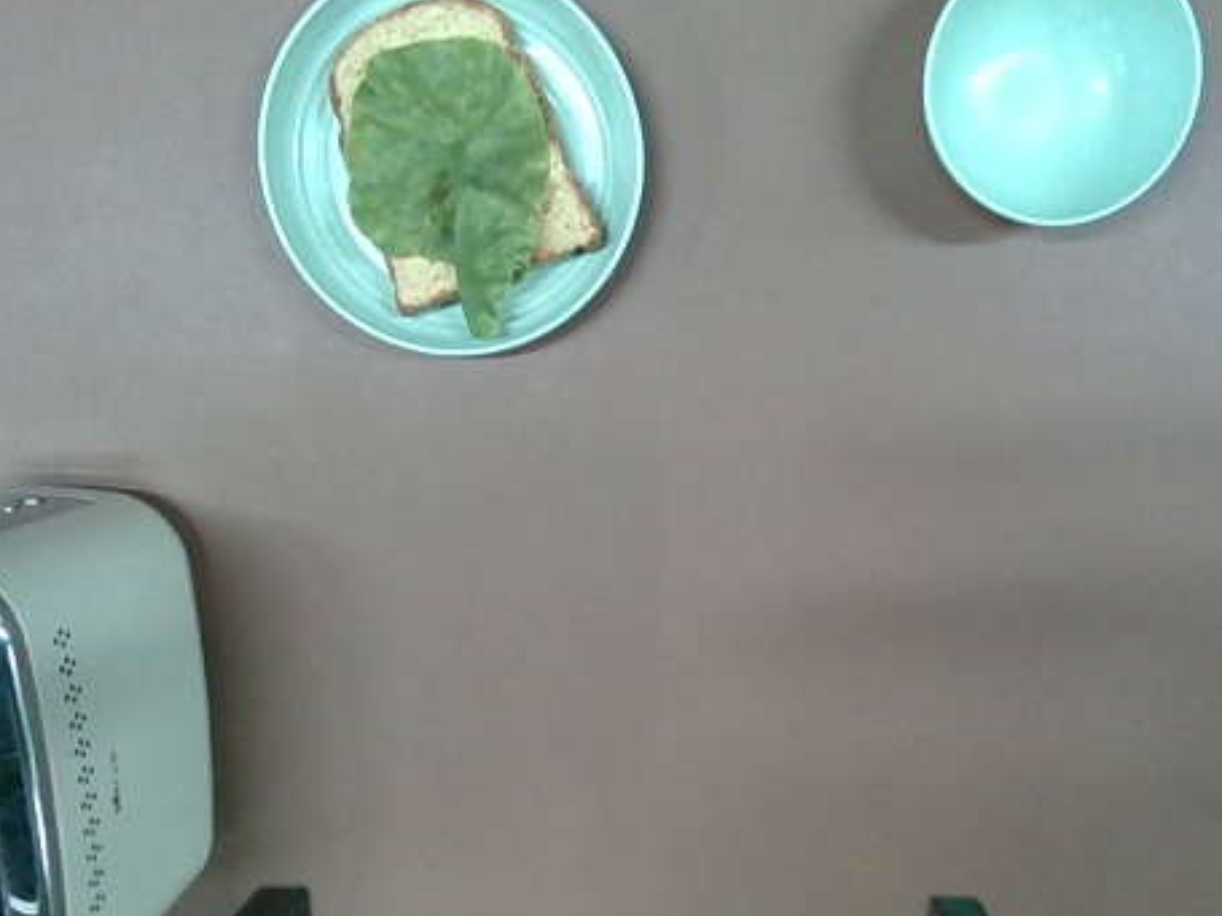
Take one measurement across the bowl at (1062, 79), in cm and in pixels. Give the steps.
Actual size ≈ 13.3 cm
Edges: (925, 76), (1201, 76)
Size in pixels = 1201 − 925 = 276 px
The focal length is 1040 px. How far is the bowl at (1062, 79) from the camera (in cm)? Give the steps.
Depth = focal length × actual size / size in pixels = 1040 × 13.3 / 276 = 50.1 cm
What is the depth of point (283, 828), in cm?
64.4
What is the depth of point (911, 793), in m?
0.639
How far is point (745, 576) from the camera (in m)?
0.609
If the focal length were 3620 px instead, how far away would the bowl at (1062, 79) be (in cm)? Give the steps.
Depth = focal length × actual size / size in pixels = 3620 × 13.3 / 276 = 174.4 cm
